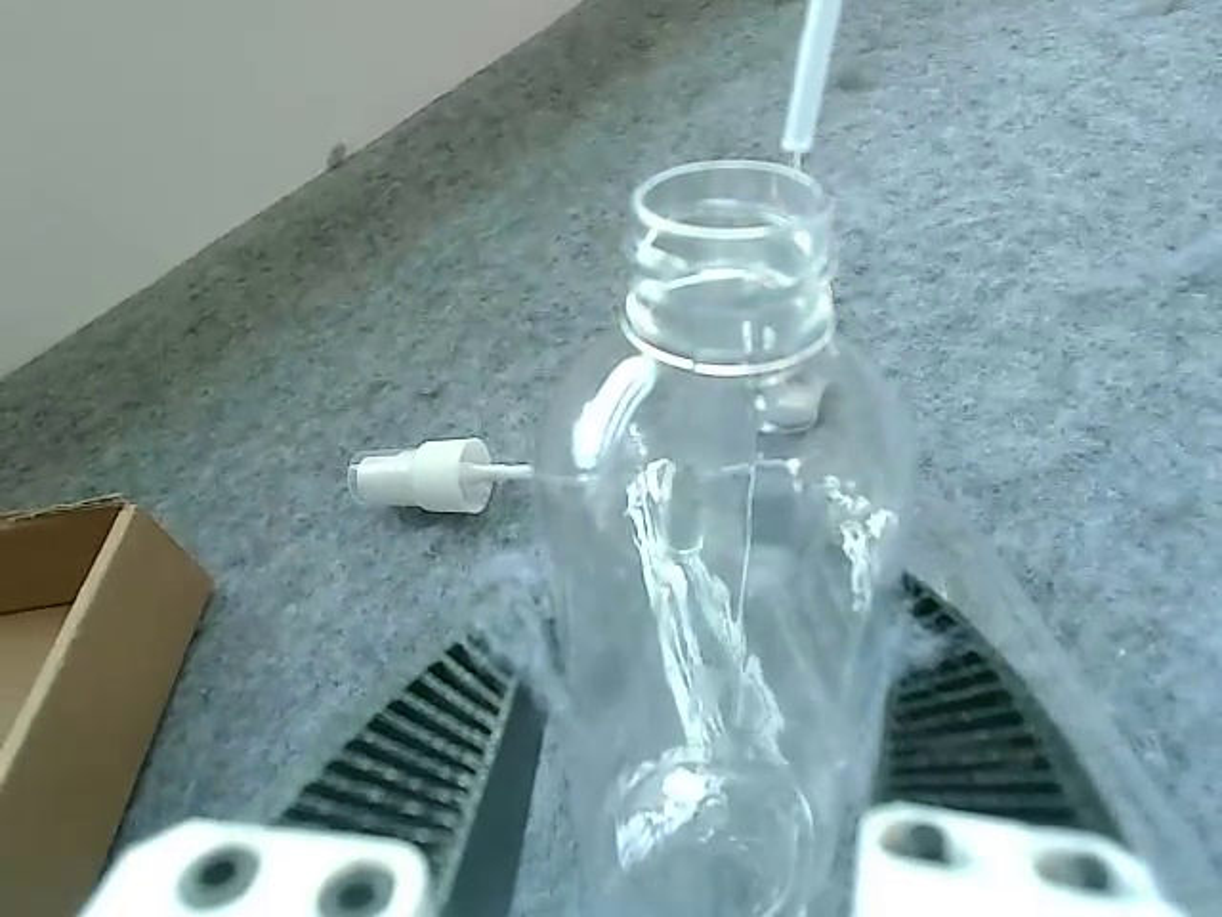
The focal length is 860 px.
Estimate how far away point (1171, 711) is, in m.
0.171
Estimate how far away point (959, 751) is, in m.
0.091
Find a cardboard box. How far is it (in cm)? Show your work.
Location: (104, 600)
Edge pixels: (105, 499), (105, 856)
Apparent size = 856 - 499 = 357 px
Real size: about 9.4 cm
Distance from the camera = focal length * real size / apparent size = 860 * 9.4 / 357 = 22.6 cm
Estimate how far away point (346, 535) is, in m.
0.269
